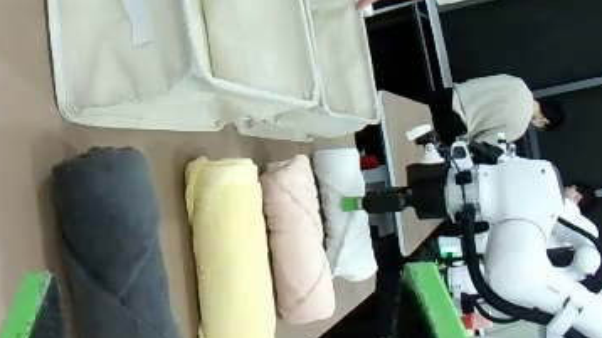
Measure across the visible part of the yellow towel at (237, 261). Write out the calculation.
True size: about 7.2 cm
Edge pixels: (197, 266), (267, 259)
Apparent size = sqrt((267 - 197)^2 + (266 - 259)^2) = 70 px
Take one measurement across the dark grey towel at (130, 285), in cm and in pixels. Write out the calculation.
True size: about 7.3 cm
Edge pixels: (72, 299), (166, 278)
Apparent size = sqrt((166 - 72)^2 + (299 - 278)^2) = 96 px
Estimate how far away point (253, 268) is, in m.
0.59
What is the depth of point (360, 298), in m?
1.08
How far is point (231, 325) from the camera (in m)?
0.57
